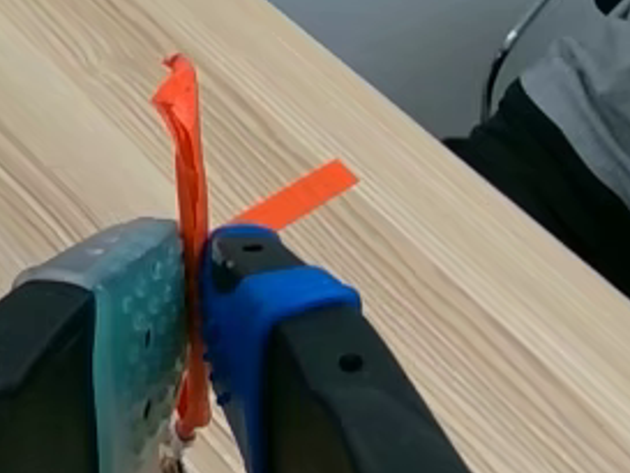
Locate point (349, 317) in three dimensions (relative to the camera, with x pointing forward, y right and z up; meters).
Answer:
(0.100, 0.004, -0.009)

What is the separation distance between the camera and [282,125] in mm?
521

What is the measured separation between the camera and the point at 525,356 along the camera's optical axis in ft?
1.494

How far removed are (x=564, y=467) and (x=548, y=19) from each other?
2.026ft

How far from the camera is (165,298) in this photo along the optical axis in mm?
122

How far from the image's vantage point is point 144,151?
48.7cm

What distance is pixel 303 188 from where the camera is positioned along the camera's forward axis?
495 millimetres

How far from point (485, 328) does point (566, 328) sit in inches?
1.77

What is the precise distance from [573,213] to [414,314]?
1.123 ft

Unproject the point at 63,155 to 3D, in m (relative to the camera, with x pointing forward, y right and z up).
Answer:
(0.474, -0.133, 0.043)

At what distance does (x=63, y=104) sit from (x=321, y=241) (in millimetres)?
163

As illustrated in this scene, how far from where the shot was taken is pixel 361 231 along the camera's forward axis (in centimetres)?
48.4

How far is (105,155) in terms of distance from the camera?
48.0 centimetres

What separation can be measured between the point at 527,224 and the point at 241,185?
6.37 inches

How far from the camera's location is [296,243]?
1.540 ft

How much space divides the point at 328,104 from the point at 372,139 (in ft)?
0.116

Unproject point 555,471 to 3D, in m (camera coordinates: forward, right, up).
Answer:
(0.418, 0.110, -0.108)

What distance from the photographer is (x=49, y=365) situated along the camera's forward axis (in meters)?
0.088
